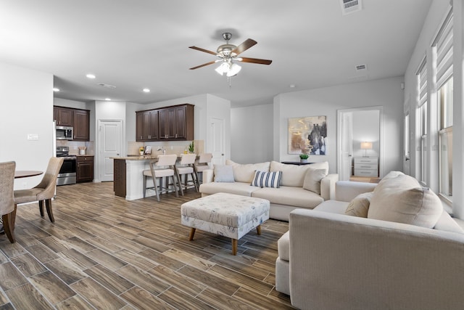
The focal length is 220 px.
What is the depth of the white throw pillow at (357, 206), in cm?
167.9
